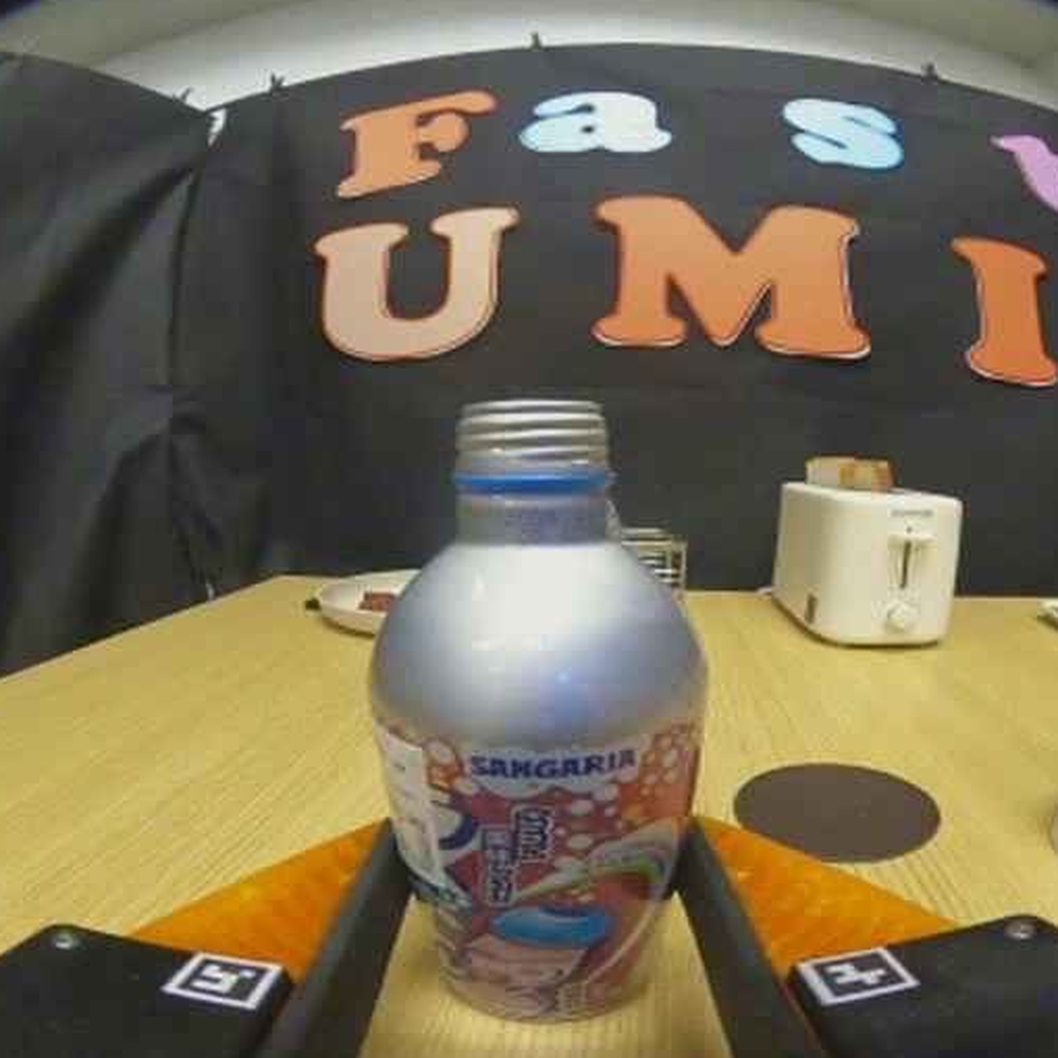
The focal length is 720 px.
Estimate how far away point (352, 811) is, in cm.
25.9
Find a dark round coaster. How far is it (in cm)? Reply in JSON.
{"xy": [851, 813], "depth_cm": 23.6}
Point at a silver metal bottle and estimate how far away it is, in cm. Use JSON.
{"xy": [537, 678], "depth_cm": 10.2}
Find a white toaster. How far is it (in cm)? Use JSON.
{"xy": [869, 539], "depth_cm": 45.1}
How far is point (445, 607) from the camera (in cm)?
11.0
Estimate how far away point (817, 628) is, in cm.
49.5
